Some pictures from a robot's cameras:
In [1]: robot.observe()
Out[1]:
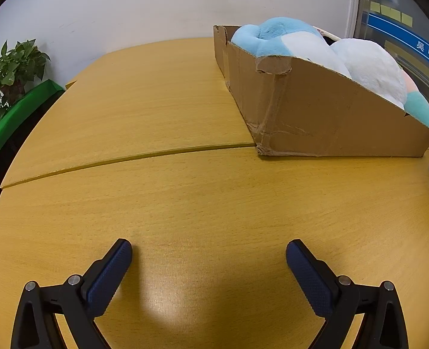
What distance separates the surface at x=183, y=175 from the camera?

0.151 meters.

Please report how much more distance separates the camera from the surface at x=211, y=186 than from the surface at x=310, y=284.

0.074 meters.

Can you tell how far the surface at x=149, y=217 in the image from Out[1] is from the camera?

0.126 meters.

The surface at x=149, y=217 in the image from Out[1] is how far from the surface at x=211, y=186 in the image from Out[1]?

0.053 meters.

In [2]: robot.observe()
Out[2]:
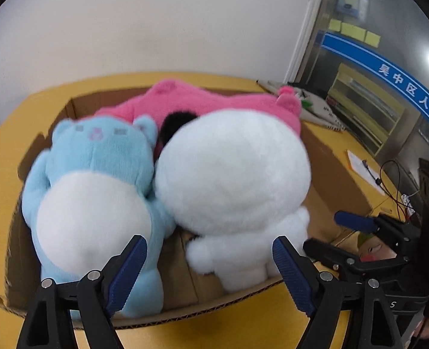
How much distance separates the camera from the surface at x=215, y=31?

0.613 meters.

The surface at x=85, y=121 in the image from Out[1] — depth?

0.217 meters.

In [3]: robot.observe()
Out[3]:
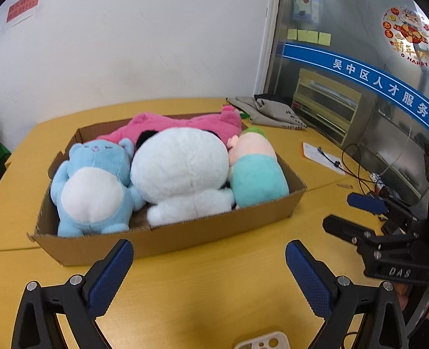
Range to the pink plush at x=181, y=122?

0.393 meters.

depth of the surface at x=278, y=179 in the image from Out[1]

0.151 meters.

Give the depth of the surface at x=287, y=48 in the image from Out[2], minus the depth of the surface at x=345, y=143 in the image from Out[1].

0.590 meters.

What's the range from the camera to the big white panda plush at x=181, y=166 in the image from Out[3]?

0.240 meters.

